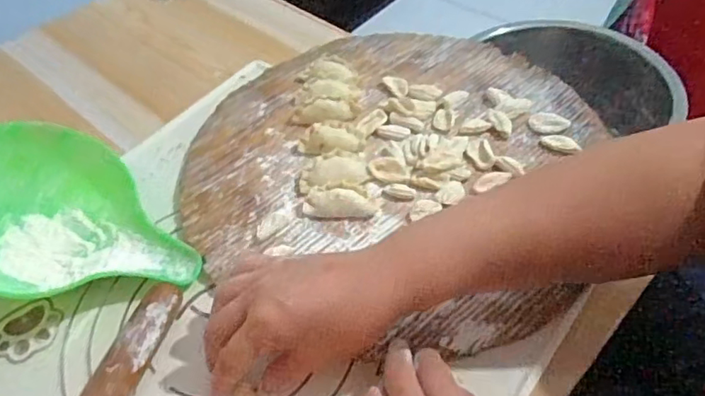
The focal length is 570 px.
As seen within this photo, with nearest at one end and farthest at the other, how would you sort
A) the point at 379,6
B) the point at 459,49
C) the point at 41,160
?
the point at 41,160 → the point at 459,49 → the point at 379,6

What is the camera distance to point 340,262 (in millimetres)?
346

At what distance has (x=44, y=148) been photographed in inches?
17.44

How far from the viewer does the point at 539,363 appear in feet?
1.24

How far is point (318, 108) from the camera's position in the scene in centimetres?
51.4

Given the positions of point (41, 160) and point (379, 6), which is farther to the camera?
point (379, 6)

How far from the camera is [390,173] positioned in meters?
0.47

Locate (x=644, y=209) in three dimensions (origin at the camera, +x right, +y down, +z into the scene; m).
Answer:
(0.174, 0.007, 0.339)

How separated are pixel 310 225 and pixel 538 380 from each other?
19.9 centimetres

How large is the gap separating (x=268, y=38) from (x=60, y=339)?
1.259ft

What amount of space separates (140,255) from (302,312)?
178mm

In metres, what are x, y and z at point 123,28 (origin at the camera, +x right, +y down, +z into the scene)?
(-0.254, -0.188, 0.632)

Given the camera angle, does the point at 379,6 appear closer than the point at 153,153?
No

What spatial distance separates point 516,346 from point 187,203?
0.921 ft

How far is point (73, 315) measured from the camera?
0.42 metres

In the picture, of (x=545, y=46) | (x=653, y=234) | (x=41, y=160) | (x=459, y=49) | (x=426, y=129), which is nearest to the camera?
(x=653, y=234)

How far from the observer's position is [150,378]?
15.30 inches

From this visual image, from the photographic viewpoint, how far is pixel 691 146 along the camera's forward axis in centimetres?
32.8

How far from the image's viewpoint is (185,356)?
15.65 inches

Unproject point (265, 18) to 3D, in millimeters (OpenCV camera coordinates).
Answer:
(-103, -213, 672)

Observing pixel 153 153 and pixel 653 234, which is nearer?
pixel 653 234

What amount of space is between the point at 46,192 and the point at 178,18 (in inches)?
11.60

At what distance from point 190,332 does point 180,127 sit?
0.22 metres
